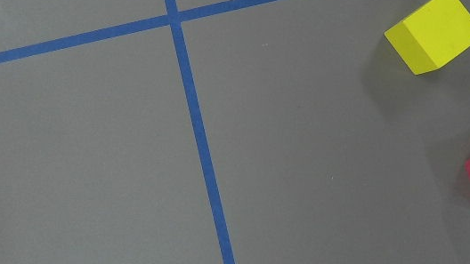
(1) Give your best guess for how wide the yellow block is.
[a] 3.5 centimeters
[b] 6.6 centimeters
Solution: b
